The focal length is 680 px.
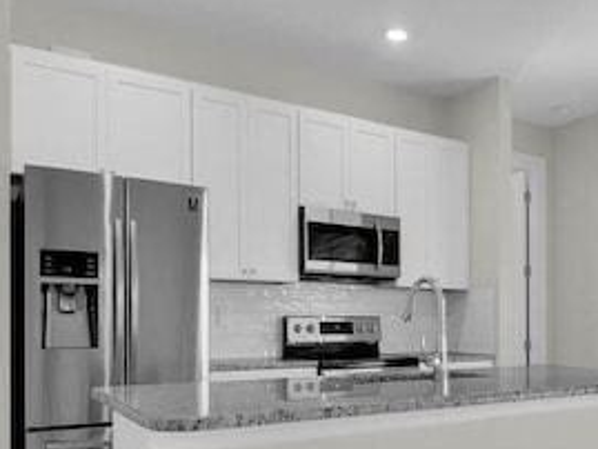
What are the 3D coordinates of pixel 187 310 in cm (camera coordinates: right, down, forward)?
(-51, 43, 346)

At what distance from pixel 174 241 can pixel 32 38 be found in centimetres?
143

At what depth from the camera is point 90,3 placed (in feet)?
13.8

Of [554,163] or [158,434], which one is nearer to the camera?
[158,434]

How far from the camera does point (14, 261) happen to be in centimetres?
341

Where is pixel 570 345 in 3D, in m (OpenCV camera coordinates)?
(2.26, 1.00, 5.28)

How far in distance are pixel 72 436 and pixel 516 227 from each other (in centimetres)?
379

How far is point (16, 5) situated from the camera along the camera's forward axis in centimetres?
415

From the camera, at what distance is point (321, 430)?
185 centimetres

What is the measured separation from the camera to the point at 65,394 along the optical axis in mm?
3237

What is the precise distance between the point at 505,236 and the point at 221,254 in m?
1.95

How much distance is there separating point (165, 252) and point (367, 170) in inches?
64.3

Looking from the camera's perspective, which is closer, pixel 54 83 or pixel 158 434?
pixel 158 434

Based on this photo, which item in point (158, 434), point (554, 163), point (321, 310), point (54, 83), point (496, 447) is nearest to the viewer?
point (158, 434)

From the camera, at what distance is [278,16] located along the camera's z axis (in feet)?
13.5

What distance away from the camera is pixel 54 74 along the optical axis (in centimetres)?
386

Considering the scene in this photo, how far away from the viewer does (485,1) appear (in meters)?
3.67

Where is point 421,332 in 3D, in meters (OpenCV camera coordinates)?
(0.90, 0.80, 4.92)

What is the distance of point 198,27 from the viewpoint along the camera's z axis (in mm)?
4383

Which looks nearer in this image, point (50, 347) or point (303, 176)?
point (50, 347)

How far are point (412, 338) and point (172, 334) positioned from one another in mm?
2059

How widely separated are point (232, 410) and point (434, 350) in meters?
3.46

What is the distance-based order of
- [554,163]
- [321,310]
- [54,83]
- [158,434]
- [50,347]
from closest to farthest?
[158,434] < [50,347] < [54,83] < [321,310] < [554,163]
